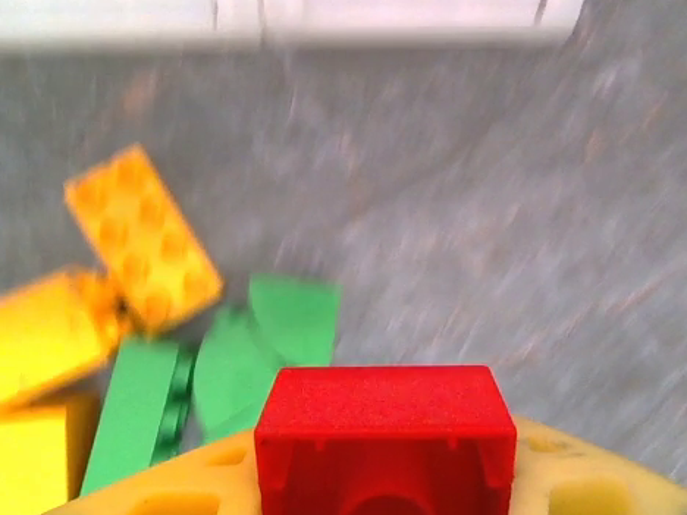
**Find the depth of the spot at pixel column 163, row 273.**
Roughly 22.1 centimetres

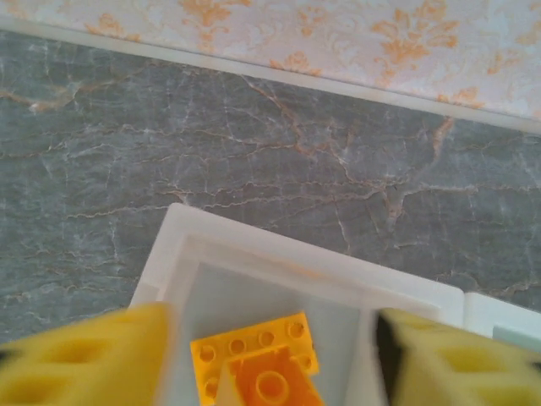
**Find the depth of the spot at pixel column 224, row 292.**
Roughly 19.0 centimetres

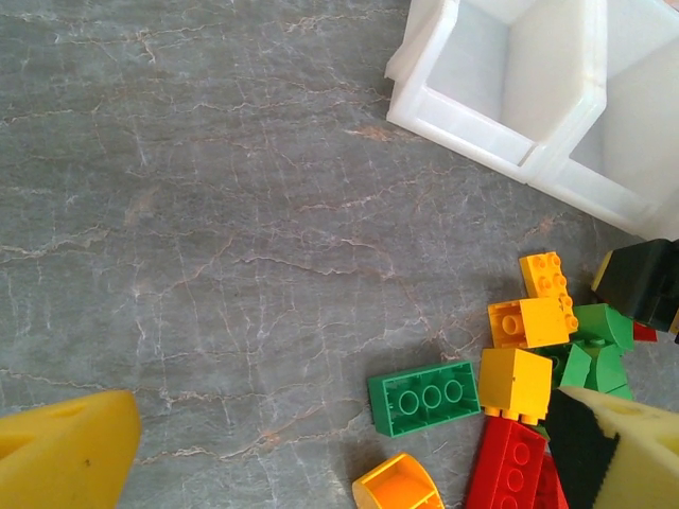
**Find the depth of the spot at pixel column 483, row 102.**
Roughly 34.4 centimetres

